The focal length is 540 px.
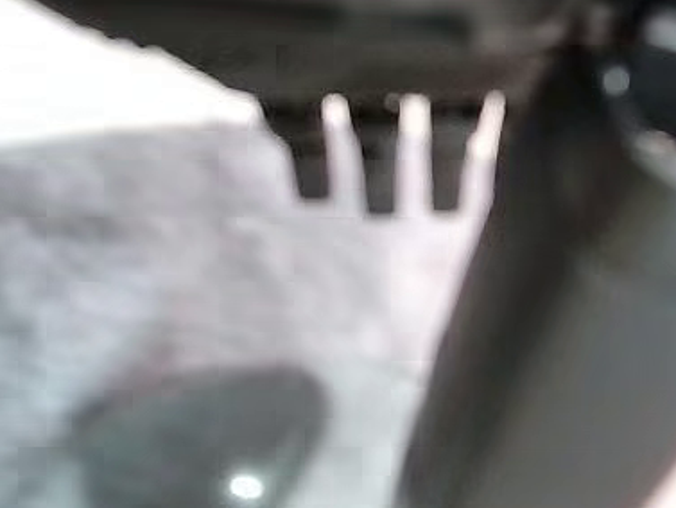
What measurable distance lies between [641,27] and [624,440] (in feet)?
0.150

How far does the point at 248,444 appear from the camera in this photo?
0.306m

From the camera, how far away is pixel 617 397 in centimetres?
5.8

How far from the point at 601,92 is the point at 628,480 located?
0.048 meters

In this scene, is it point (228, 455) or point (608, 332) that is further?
point (228, 455)

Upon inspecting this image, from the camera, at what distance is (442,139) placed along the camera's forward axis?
4.77 inches

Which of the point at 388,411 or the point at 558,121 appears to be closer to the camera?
the point at 558,121

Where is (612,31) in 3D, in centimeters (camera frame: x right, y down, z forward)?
(2.7, -2.2, 5.0)

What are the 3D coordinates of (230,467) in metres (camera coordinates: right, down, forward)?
(-0.056, 0.113, 0.297)

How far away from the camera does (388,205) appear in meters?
0.161

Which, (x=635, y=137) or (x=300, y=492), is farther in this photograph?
(x=300, y=492)

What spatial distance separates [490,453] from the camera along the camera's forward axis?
0.237 ft

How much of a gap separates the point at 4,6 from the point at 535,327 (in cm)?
63.0

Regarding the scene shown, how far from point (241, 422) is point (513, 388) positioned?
0.269 metres

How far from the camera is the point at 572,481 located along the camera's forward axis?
2.66 inches

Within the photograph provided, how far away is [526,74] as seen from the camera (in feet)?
0.201

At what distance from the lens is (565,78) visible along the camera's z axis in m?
0.054

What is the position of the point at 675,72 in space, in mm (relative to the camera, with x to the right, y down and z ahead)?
(32, -17, 49)

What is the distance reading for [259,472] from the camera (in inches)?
11.88
